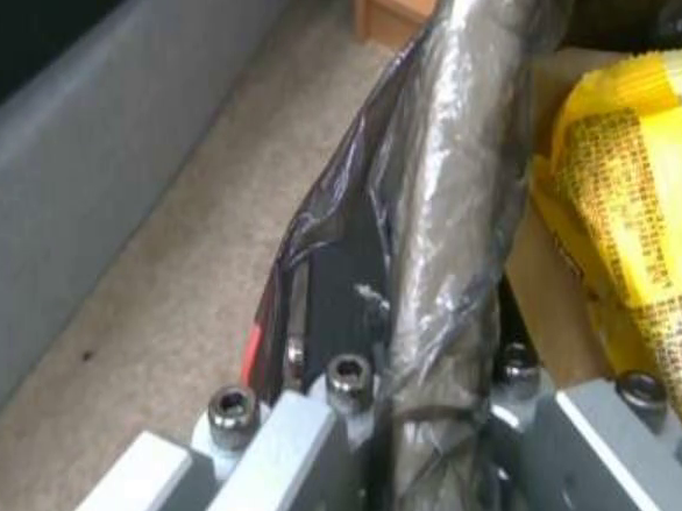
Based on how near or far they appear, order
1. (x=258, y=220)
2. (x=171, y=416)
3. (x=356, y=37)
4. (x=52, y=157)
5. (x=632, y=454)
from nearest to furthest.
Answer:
(x=632, y=454) < (x=52, y=157) < (x=171, y=416) < (x=258, y=220) < (x=356, y=37)

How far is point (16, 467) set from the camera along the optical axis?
0.49 m

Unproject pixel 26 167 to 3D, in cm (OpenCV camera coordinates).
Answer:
(-23.7, -5.0, 41.9)

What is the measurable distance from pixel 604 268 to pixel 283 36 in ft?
2.01

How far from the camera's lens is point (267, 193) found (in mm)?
617

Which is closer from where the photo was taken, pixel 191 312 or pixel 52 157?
pixel 52 157

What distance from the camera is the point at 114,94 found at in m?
0.48

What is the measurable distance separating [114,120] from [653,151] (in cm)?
43.8

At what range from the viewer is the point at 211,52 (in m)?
0.60

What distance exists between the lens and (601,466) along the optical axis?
84mm

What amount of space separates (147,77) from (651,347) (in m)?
0.46

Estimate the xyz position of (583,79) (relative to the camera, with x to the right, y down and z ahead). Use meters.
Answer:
(0.074, -0.040, 0.176)

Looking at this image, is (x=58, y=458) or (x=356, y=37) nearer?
(x=58, y=458)

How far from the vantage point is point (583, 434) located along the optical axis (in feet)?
0.29

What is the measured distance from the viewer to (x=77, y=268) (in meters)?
0.53

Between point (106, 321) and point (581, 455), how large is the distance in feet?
1.74

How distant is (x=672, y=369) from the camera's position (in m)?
0.16

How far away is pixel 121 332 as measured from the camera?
545 millimetres

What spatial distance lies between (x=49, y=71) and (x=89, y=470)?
0.25m

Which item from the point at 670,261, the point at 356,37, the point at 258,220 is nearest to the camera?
the point at 670,261

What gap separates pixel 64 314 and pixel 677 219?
1.696 ft

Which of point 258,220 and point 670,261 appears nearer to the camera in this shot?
point 670,261

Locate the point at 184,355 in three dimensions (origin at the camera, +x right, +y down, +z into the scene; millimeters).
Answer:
(-147, 71, 533)
